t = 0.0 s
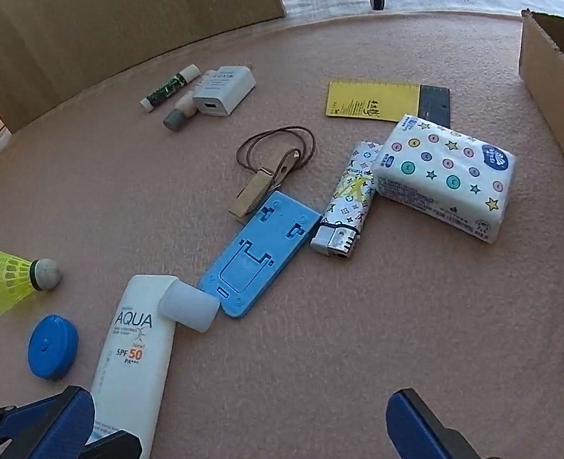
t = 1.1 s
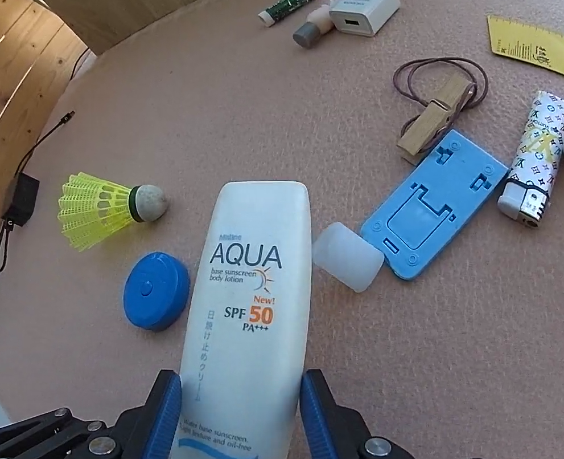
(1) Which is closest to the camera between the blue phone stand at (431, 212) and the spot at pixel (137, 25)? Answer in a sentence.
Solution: I'd say the blue phone stand at (431, 212).
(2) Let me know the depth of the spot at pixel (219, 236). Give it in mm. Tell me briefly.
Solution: About 126 mm.
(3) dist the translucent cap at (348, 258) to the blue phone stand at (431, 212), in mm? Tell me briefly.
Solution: Roughly 46 mm in a straight line.
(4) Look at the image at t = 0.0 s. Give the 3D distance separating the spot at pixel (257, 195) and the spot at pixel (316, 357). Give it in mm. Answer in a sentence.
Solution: My estimate is 104 mm.
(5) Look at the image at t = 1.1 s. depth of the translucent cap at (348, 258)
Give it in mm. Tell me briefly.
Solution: About 151 mm from the camera.
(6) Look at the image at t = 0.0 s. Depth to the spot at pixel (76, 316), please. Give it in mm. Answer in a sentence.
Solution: It's about 227 mm away.
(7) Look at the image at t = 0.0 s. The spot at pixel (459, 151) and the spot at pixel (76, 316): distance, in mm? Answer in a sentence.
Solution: They're about 280 mm apart.
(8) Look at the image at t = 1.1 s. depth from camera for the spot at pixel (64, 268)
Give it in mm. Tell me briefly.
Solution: Approximately 295 mm.
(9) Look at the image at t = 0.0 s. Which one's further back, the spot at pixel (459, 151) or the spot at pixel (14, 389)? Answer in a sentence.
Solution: The farther one is the spot at pixel (14, 389).
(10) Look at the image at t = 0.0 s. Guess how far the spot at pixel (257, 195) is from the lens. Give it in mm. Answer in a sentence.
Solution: The depth is 218 mm.
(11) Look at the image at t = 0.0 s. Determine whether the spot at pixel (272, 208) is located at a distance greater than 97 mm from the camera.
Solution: Yes
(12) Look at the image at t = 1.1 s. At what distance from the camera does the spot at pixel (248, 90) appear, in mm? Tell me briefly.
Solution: Looks like 261 mm.
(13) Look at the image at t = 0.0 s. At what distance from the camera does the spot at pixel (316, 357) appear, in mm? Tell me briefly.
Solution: About 167 mm from the camera.
